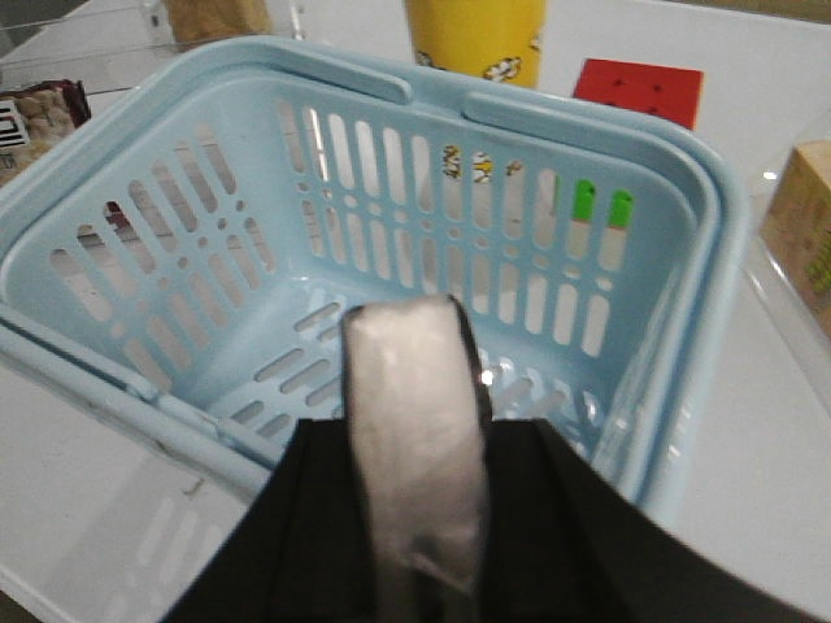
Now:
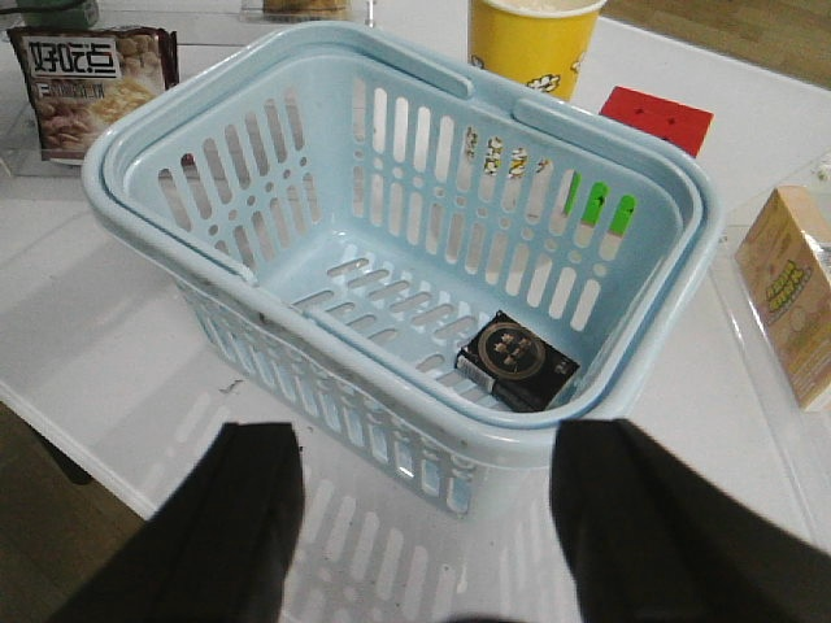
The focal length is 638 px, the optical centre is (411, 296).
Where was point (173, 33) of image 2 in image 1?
[79, 82]
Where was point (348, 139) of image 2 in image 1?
[287, 172]
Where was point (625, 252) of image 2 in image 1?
[631, 260]
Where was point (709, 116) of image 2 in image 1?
[699, 75]
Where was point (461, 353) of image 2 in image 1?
hidden
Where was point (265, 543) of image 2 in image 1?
on the gripper
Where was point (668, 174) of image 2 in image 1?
[664, 157]
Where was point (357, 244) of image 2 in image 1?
[324, 287]
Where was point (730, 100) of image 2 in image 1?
[718, 53]
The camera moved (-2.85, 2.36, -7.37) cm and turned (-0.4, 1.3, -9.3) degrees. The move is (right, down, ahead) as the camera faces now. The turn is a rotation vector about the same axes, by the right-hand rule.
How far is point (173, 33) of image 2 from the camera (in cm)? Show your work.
Same point in image 1: (79, 82)
Lens distortion: small
Without the rotation = (79, 82) rotated by (0.4, -1.3, 9.3) degrees = (100, 22)
Disparity in x = 100 - 173 = -73 px
Pixels from centre = 100 - 411 = -311 px
Depth = (focal length · move right - pixels from centre · move ahead) / disparity = (638 · (-2.85) - (-311) · (-7.37)) / (-73) = (-1818.3 - 2292.07) / (-73) = -4110.37 / (-73) = 56.3 cm
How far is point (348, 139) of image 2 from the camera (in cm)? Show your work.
Same point in image 1: (287, 172)
Lens distortion: small
Without the rotation = (287, 172) rotated by (0.4, -1.3, 9.3) degrees = (294, 147)
Disparity in x = 294 - 348 = -54 px
Pixels from centre = 294 - 411 = -117 px
Depth = (focal length · move right - pixels from centre · move ahead) / disparity = (638 · (-2.85) - (-117) · (-7.37)) / (-54) = (-1818.3 - 862.29) / (-54) = -2680.59 / (-54) = 49.6 cm
